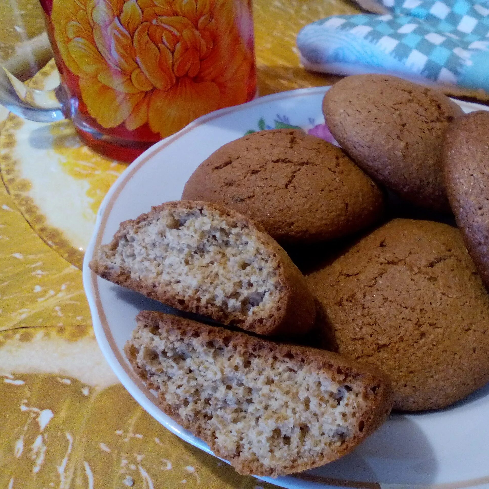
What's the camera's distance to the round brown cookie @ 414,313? About 18.4 centimetres.
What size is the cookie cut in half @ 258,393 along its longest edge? About 6.2 centimetres.
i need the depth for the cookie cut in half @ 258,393 About 15.9 centimetres.
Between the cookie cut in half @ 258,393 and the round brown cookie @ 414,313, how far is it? About 5.1 centimetres.
